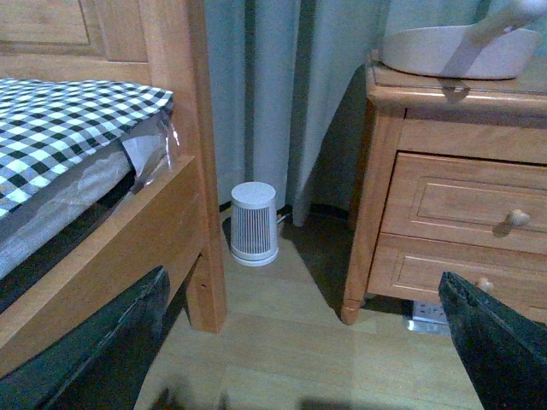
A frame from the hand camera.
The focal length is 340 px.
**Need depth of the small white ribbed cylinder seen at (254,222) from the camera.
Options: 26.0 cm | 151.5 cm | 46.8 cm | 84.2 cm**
84.2 cm

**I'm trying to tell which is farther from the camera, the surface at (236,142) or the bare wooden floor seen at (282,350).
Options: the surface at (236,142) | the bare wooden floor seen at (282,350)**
the surface at (236,142)

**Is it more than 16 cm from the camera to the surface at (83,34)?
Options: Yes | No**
Yes

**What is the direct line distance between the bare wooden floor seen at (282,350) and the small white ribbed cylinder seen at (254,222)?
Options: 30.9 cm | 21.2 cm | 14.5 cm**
30.9 cm

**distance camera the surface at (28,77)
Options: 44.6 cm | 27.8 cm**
44.6 cm

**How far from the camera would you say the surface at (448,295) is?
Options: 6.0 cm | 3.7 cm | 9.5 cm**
9.5 cm

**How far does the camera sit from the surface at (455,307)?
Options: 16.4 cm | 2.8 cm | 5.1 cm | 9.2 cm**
9.2 cm

